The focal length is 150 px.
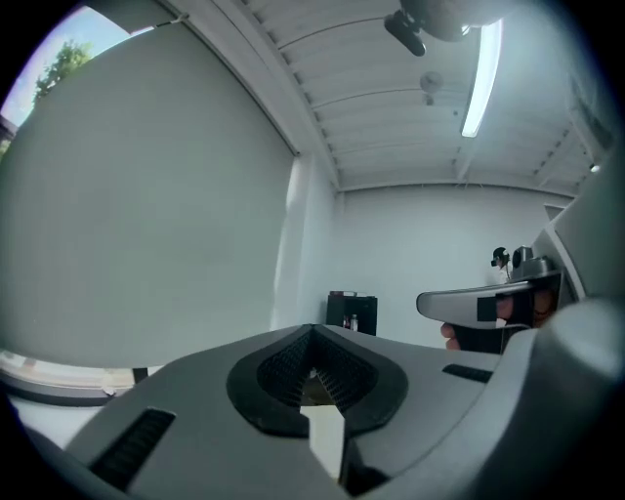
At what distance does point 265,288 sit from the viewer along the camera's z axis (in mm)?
1090

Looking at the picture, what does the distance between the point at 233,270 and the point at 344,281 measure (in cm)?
154.2

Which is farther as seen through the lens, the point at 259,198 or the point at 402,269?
the point at 402,269

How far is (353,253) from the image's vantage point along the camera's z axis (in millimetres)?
2106

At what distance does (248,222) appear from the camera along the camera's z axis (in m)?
0.971

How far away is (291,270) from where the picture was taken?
47.34 inches

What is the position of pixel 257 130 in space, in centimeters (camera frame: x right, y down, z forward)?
(-47.0, -102.1, 100.3)

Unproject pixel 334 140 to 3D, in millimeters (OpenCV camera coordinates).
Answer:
(290, -1477, 1689)

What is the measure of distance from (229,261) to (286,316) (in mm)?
619

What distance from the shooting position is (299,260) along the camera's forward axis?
1209 mm

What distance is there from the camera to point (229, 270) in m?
0.822

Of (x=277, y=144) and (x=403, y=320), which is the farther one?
(x=403, y=320)

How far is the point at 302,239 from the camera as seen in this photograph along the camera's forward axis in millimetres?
1256

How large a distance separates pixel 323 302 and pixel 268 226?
1.086 m

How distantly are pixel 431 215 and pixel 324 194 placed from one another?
160.0 cm

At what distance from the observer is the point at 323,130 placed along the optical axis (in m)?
1.562

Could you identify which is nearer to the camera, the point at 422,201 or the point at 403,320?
the point at 403,320
